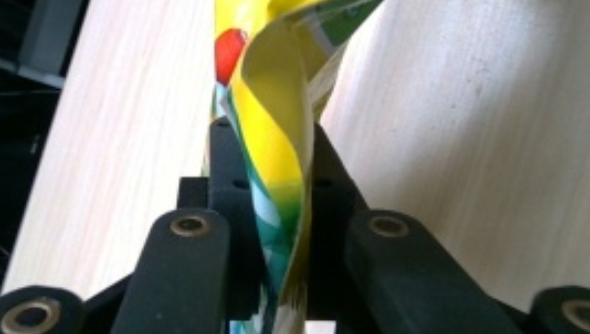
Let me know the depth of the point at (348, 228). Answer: ~0.079 m
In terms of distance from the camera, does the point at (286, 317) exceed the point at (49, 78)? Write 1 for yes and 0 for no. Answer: 0
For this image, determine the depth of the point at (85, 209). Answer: ~0.400 m
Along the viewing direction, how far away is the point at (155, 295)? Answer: ~0.060 m
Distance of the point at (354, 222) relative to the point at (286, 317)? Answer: ~0.020 m
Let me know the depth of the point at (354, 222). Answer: ~0.080 m
